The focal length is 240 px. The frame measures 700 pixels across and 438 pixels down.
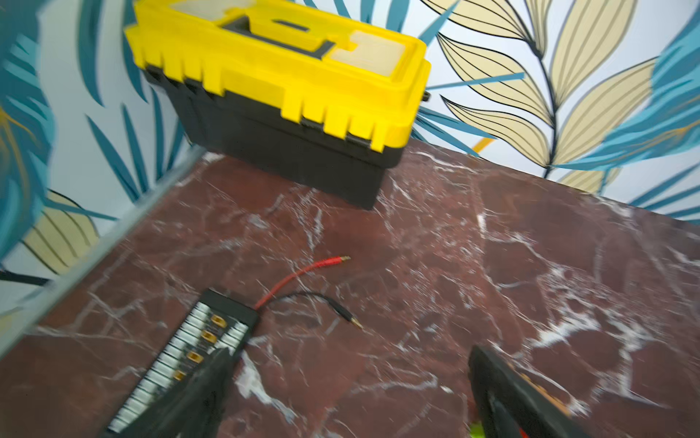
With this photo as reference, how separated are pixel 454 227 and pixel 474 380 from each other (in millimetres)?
320

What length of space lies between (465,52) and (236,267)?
0.46m

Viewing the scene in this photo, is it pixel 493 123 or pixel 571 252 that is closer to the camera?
pixel 571 252

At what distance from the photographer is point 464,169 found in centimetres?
46.7

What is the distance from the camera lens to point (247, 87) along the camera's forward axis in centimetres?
27.4

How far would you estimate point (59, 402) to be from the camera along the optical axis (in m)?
0.21

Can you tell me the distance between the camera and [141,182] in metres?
0.39

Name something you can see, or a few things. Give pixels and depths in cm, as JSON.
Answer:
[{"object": "yellow toolbox", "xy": [284, 75], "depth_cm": 26.1}]

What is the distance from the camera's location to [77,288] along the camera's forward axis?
0.27m

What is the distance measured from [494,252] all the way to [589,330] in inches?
5.41

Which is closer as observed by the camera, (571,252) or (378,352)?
(378,352)

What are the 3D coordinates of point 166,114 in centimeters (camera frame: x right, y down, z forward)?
(-29.6, -15.8, 39.6)

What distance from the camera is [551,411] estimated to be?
0.06 metres

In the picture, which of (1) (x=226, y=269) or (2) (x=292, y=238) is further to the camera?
(2) (x=292, y=238)

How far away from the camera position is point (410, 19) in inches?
15.34

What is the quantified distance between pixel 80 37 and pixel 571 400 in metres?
0.66

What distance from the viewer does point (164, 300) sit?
0.27 metres

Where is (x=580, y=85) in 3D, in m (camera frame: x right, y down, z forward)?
(0.370, -0.198, 0.391)
